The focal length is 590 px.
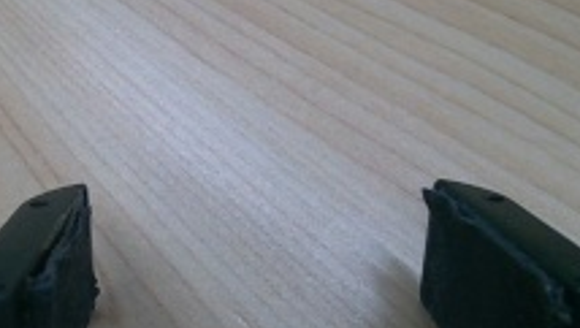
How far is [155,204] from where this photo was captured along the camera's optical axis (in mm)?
118

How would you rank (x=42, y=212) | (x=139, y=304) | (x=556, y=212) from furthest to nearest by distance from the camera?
(x=556, y=212)
(x=139, y=304)
(x=42, y=212)

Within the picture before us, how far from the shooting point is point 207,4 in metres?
0.15

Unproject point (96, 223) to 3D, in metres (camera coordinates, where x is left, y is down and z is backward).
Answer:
(0.039, 0.012, -0.115)

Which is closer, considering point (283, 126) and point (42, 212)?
point (42, 212)

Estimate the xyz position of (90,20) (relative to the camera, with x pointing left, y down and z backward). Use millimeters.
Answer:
(50, -36, -143)

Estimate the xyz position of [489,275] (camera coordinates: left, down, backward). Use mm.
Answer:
(-25, 14, -79)

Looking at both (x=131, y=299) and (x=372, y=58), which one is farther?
(x=372, y=58)

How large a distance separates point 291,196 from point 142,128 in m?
0.04

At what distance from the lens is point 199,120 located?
131 millimetres

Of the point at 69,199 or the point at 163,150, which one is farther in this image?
the point at 163,150

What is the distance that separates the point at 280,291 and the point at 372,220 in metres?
0.02

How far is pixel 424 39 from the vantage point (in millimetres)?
151

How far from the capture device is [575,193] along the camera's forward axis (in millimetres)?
131

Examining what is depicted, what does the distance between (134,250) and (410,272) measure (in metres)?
0.05

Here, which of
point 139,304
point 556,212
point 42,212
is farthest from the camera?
point 556,212

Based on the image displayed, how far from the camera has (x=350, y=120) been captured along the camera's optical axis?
135 millimetres

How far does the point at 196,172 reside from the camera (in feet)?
0.41

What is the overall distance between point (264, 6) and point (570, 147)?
7.8cm

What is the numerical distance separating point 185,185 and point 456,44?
76mm

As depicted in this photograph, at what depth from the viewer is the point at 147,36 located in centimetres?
14.2

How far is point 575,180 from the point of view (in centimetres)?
13.3

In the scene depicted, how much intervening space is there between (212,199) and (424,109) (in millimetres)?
53
